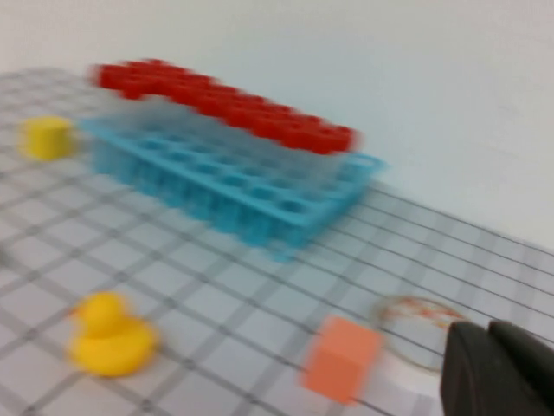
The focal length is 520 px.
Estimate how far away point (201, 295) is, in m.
0.376
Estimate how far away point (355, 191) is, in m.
0.494
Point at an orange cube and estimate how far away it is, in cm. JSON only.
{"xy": [344, 351], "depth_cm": 30.7}
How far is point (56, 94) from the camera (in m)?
0.671
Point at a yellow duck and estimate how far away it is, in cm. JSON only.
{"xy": [114, 344], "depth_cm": 30.2}
